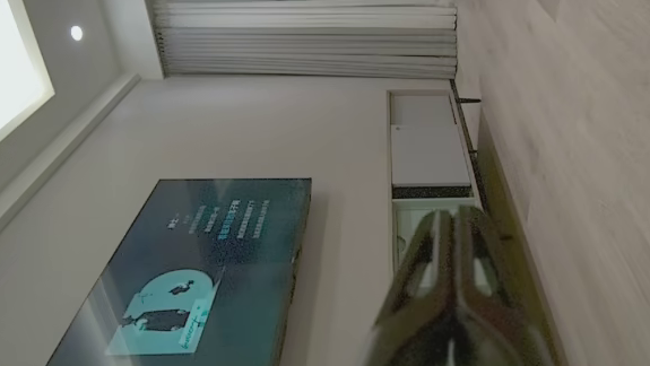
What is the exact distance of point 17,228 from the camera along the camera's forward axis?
2.999 metres

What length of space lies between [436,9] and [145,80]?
2.217 metres

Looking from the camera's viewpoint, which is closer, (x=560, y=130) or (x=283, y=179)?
(x=560, y=130)

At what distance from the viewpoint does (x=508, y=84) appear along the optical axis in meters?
2.285

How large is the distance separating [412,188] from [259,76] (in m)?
2.442

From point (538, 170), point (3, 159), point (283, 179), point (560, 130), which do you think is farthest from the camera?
point (3, 159)

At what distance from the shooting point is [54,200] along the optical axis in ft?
10.425

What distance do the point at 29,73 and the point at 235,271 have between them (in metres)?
2.223

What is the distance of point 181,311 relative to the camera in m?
2.265

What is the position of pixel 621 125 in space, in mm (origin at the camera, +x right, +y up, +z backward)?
(637, 118, -1121)

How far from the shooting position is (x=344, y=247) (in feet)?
8.501

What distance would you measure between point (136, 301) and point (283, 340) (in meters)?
0.590

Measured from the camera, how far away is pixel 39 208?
313.8 centimetres

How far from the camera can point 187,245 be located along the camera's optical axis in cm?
258.3

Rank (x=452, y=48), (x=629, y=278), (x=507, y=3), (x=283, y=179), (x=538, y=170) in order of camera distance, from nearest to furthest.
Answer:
(x=629, y=278)
(x=538, y=170)
(x=507, y=3)
(x=283, y=179)
(x=452, y=48)

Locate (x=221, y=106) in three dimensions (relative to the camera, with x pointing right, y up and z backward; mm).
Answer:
(-670, 510, -3976)

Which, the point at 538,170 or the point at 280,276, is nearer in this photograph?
the point at 538,170

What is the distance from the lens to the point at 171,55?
4.430 meters

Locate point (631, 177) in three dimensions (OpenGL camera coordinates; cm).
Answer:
(63.6, 0.4, -108.6)

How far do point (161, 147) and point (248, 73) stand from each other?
109.3cm

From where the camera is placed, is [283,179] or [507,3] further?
[283,179]

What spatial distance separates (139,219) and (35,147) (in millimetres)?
1239

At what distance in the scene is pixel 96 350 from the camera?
216.1 centimetres
